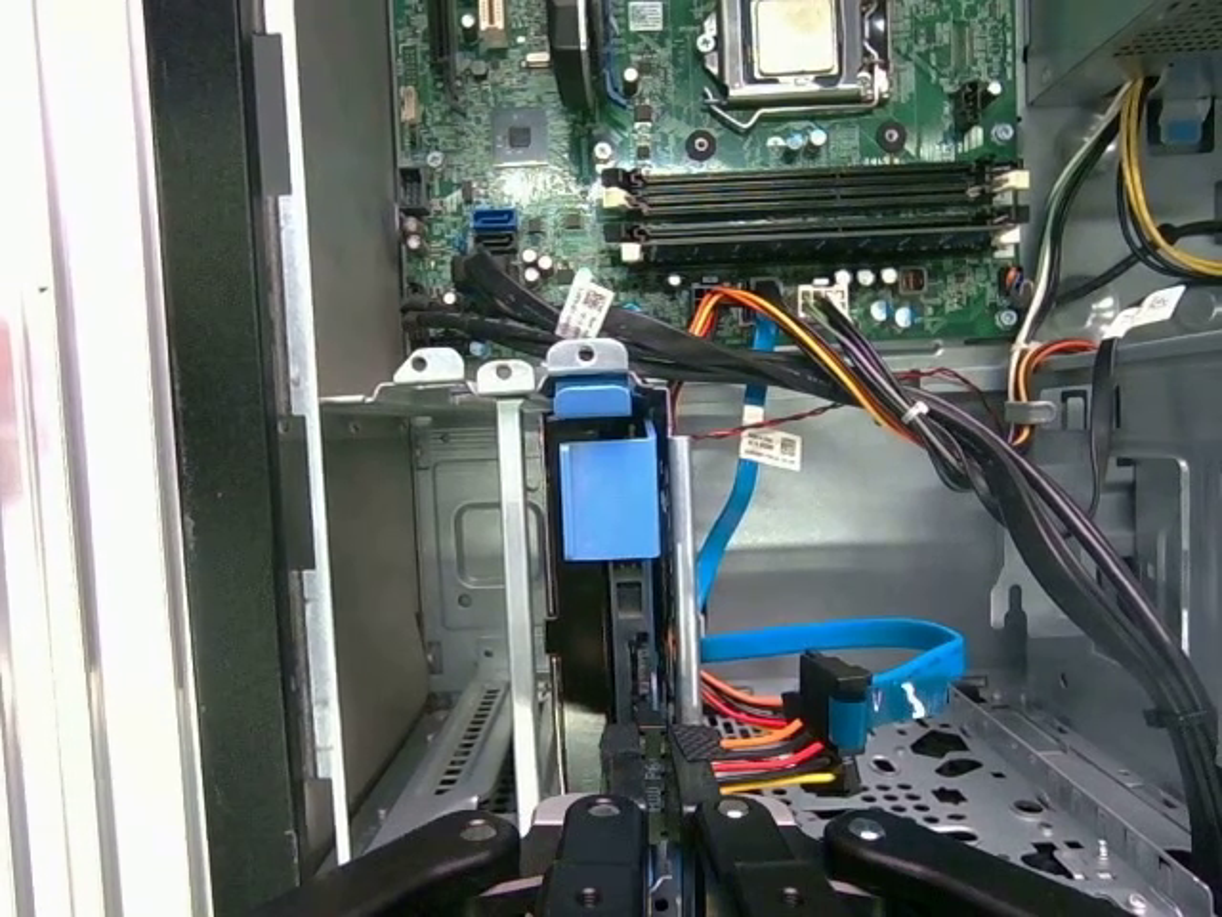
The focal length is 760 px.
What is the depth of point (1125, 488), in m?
0.24
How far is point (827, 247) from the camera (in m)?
0.29
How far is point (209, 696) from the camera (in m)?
0.15
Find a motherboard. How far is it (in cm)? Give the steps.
Position in the image: (673, 148)
Edge pixels: (400, 170), (1020, 170)
Apparent size = 1020 - 400 = 620 px
Physical size ≈ 23.8 cm
Distance = focal length * physical size / apparent size = 760 * 23.8 / 620 = 29.2 cm
